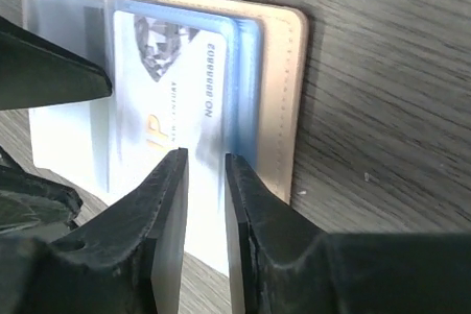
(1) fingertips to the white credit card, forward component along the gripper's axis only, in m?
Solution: 0.034
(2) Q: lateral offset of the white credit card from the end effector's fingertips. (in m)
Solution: 0.011 to the left
